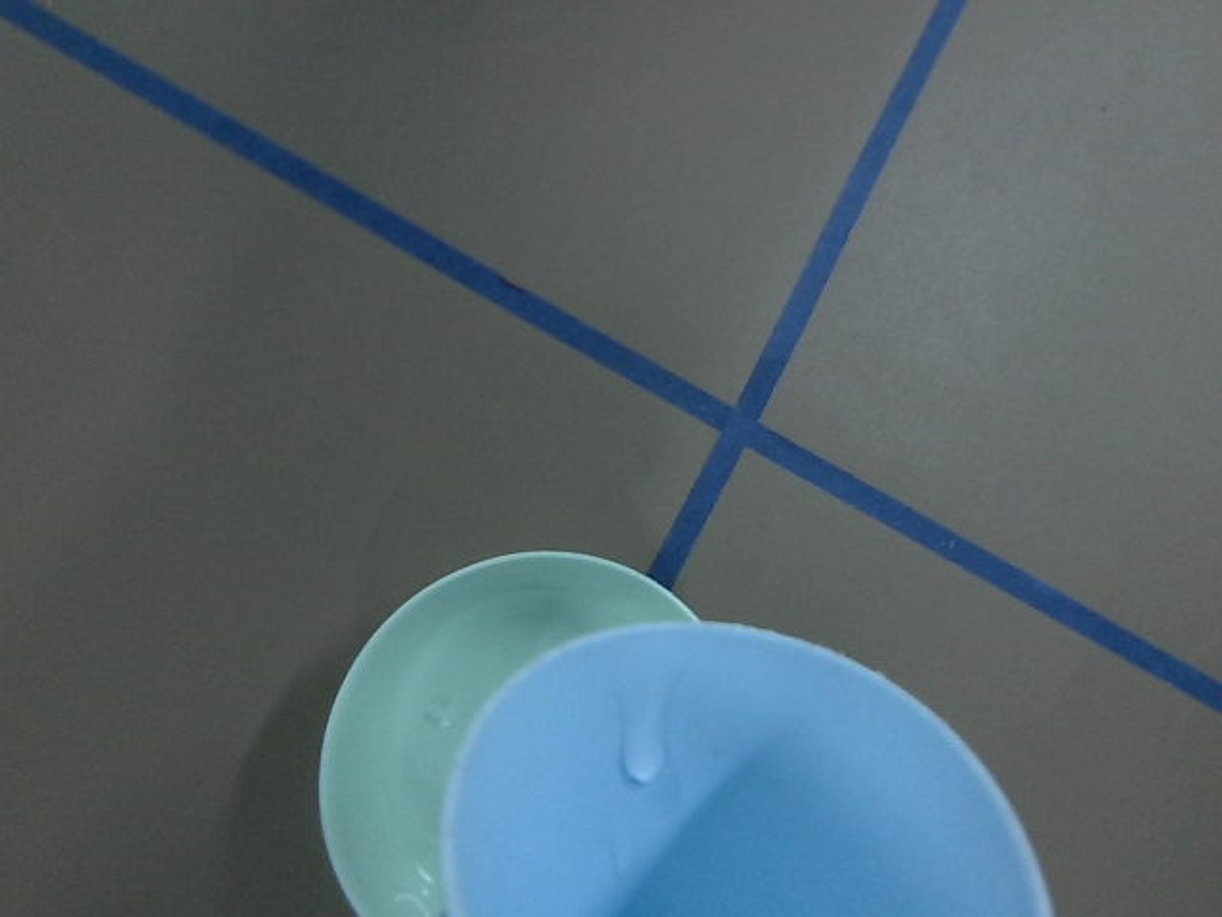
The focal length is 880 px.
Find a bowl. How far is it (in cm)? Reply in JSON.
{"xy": [411, 726], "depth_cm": 27.6}
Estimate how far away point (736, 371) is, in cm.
31.3
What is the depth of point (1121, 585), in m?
0.324
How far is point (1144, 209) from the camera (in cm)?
34.4
